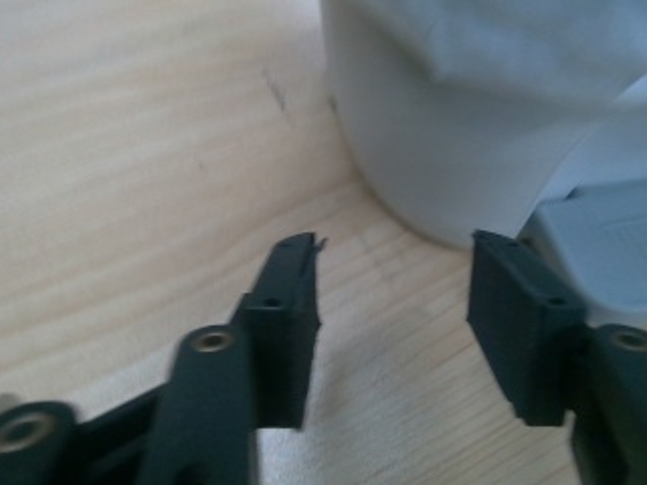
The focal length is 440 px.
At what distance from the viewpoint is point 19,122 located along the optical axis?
20.0cm

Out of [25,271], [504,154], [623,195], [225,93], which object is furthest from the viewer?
[225,93]

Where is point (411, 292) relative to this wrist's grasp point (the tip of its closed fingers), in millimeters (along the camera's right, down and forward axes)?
(13, 9, 32)

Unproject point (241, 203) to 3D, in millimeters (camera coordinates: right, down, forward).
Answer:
(-31, -15, 169)

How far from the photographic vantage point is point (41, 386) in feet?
0.457

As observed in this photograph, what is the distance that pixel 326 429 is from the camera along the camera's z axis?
12.6cm

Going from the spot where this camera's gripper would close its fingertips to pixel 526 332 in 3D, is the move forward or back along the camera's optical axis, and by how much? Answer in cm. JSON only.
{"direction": "back", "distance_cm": 4.0}

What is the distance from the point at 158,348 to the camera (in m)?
0.142

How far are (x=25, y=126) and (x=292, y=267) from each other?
0.574 ft

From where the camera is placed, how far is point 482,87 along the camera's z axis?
0.090 metres

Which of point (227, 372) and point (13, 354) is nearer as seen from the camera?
point (227, 372)

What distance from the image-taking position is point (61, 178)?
0.181 m

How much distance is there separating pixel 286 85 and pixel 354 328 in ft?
0.392

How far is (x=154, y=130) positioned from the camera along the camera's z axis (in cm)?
19.3

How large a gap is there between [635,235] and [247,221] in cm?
12.5

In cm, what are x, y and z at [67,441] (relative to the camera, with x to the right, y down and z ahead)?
(-3.1, 2.4, 5.5)

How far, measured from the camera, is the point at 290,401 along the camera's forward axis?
0.077m

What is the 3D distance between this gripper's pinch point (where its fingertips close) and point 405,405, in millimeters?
44

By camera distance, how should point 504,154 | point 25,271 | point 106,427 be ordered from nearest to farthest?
point 106,427
point 504,154
point 25,271

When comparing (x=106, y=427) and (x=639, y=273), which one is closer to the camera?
(x=106, y=427)

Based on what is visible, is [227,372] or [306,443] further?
[306,443]

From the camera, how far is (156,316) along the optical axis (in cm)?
14.8

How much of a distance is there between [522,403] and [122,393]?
4.52 inches

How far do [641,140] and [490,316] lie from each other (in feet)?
0.224

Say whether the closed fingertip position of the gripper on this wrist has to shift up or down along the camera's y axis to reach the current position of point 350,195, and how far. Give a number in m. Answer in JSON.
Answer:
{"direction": "up", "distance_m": 0.026}

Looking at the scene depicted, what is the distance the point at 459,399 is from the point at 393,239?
0.189 feet

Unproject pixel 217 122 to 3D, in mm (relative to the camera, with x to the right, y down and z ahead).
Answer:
(-46, -52, 193)
